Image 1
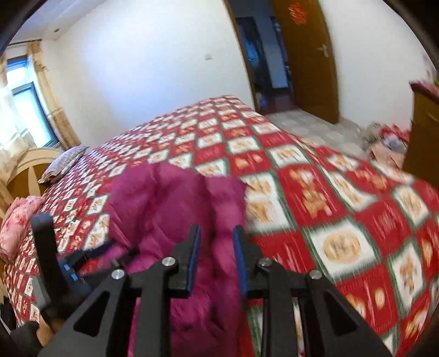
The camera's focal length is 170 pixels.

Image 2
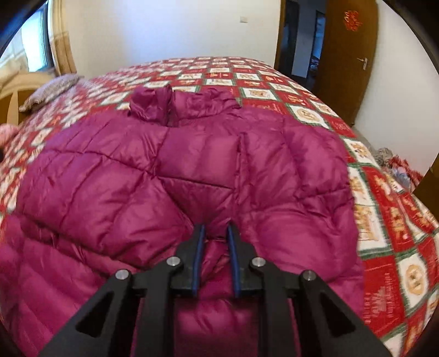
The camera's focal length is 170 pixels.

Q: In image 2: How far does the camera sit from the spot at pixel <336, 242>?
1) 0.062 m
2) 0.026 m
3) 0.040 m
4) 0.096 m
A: 4
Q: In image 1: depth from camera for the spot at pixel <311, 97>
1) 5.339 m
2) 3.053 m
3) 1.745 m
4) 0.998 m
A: 3
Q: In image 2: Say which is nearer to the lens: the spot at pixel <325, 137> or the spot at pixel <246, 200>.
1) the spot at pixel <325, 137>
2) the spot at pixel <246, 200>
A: 2
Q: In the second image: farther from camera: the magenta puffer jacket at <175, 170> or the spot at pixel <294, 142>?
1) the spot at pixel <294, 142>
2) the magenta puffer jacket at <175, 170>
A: 1
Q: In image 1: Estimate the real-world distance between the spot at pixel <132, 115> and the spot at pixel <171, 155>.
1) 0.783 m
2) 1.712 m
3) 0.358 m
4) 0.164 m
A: 2
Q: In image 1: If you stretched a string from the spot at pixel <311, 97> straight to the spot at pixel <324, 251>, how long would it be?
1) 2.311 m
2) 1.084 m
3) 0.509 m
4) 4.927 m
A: 1
